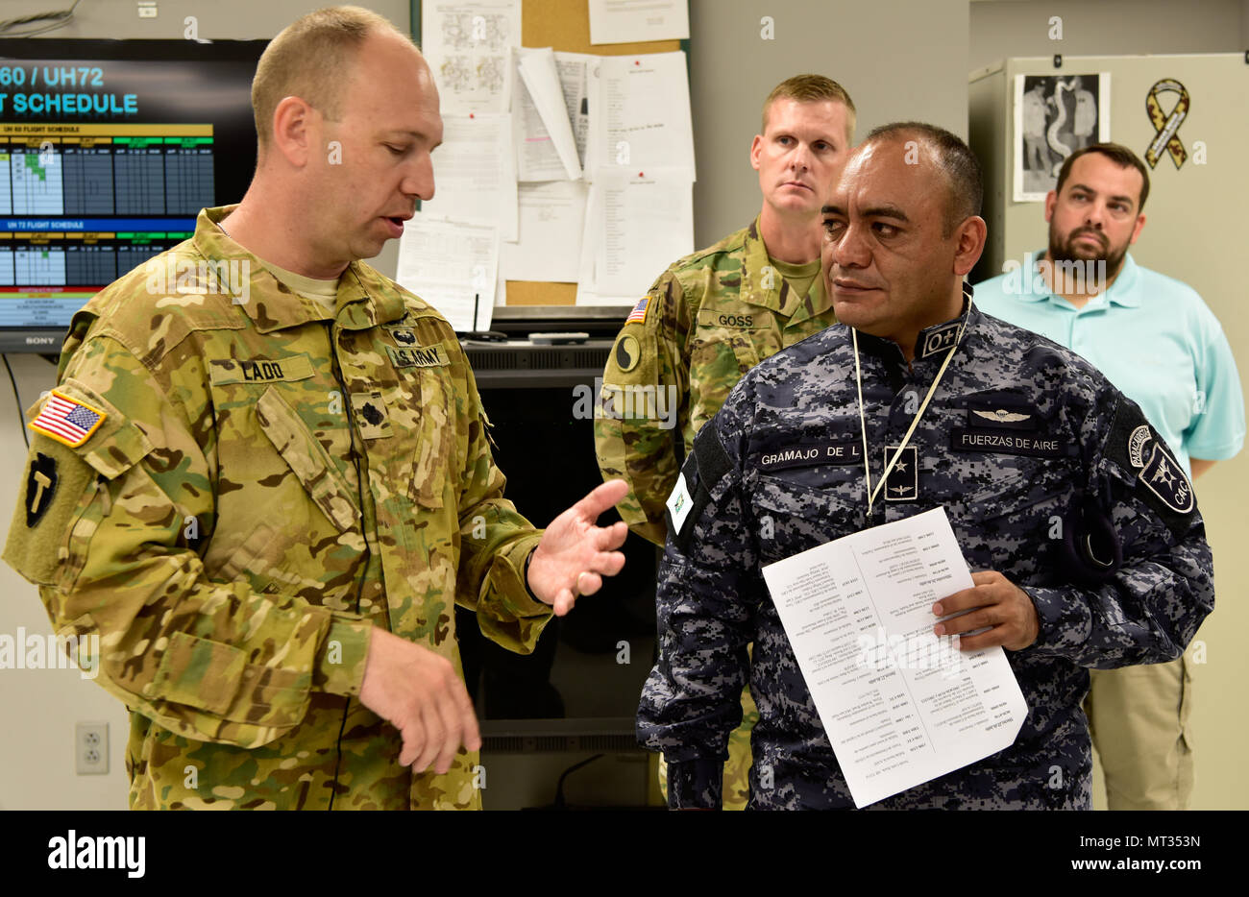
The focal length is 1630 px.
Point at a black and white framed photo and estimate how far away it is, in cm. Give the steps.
Position in the image: (1056, 127)
Edges: (1015, 200), (1086, 75)
Size in pixels = √((1086 - 1015)² + (200 - 75)²) = 144 px
Real size ≈ 26.4 cm
Distance = focal length · real size / size in pixels = 1630 · 26.4 / 144 = 298.8 cm
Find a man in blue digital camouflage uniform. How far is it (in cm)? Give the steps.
Position in the image: (953, 457)
Edges: (848, 802), (973, 157)
Size in pixels = √((973 - 848)² + (802 - 157)²) = 657 px
Real size ≈ 72.2 cm
Distance = focal length · real size / size in pixels = 1630 · 72.2 / 657 = 179.1 cm
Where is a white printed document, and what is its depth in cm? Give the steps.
Position in the image: (893, 657)
Edges: (844, 538), (943, 775)
Size in pixels = √((943 - 844)² + (775 - 538)²) = 257 px
Real size ≈ 27.2 cm
Distance = focal length · real size / size in pixels = 1630 · 27.2 / 257 = 172.5 cm
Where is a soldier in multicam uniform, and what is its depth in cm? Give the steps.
Position in the image: (724, 320)
Edges: (724, 805), (804, 75)
Size in pixels = √((804 - 724)² + (805 - 75)²) = 734 px
Real size ≈ 111.4 cm
Distance = focal length · real size / size in pixels = 1630 · 111.4 / 734 = 247.4 cm
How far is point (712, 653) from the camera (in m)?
1.82
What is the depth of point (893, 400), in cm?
180.0
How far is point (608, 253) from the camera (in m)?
2.94
